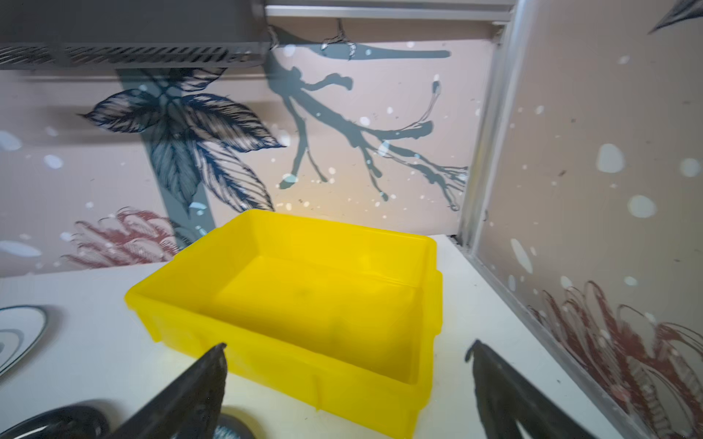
**Question:** How big is the sideways gap from the hand to the yellow plastic bin at (x=304, y=289), and which way?
**Answer:** 7.7cm to the left.

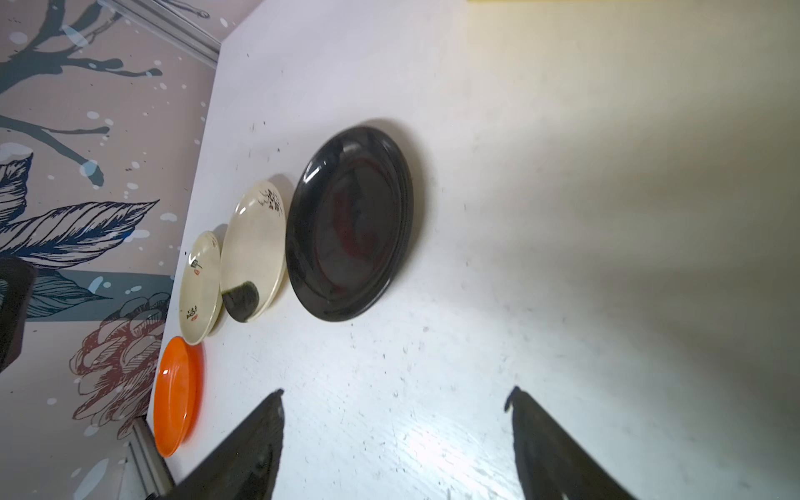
**Question:** How big is the sideways gap from the hand to the black plate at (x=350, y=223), and which way?
**Answer:** 3.8cm to the left.

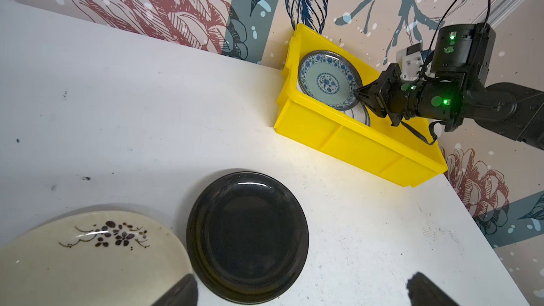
**Question:** How big is the sideways gap from the hand to the cream plate at (x=80, y=272), and which way?
**Answer:** 19.2cm to the left.

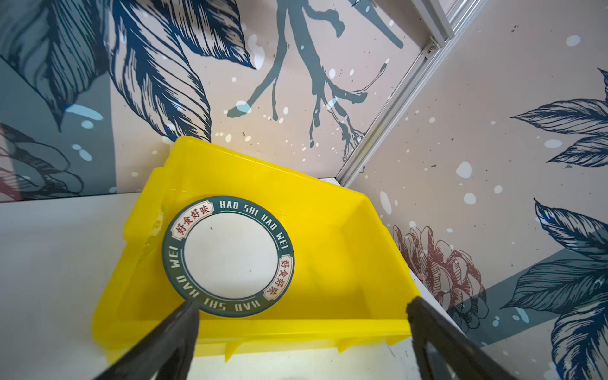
**Question:** How big is the sideways gap from the hand to the lettered plate at (x=227, y=259), and which way?
**Answer:** 10.2cm to the left.

